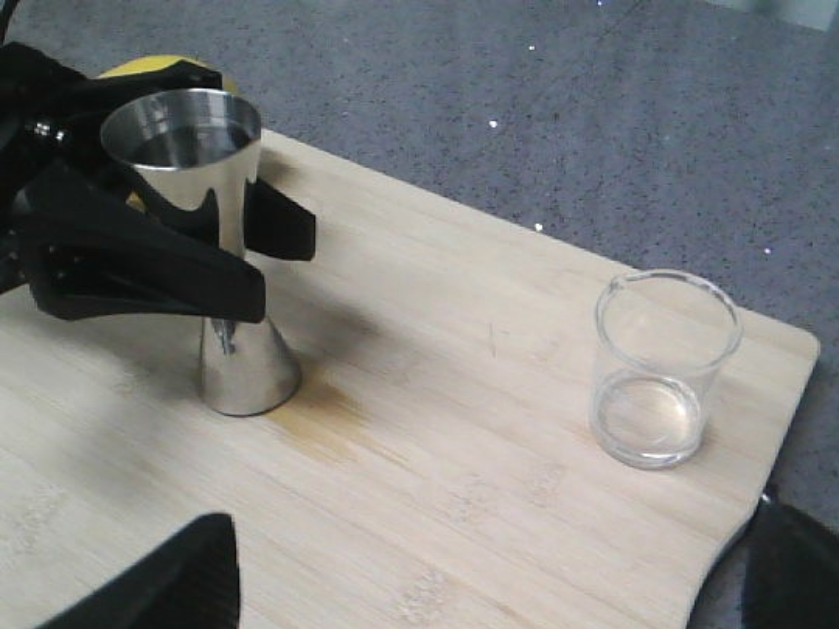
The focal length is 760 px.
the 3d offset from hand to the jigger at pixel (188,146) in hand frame Left by 10.0 cm / up by 4.7 cm / forward by 15.8 cm
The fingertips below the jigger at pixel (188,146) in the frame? Yes
